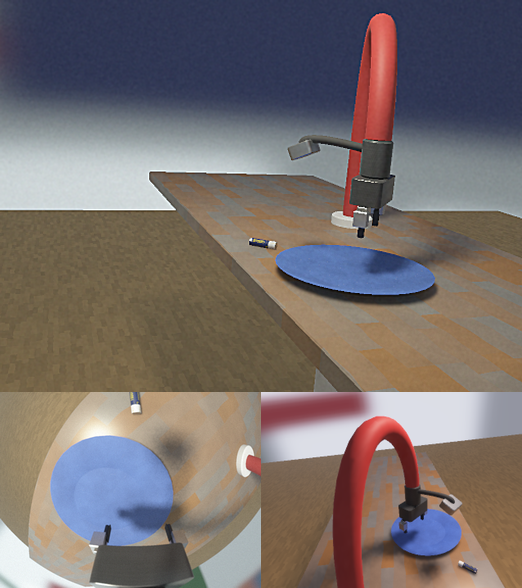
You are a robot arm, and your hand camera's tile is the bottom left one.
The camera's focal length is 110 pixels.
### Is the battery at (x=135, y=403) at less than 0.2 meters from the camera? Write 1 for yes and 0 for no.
1

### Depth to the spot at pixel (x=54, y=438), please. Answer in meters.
The camera sees the spot at pixel (x=54, y=438) at a depth of 0.893 meters.

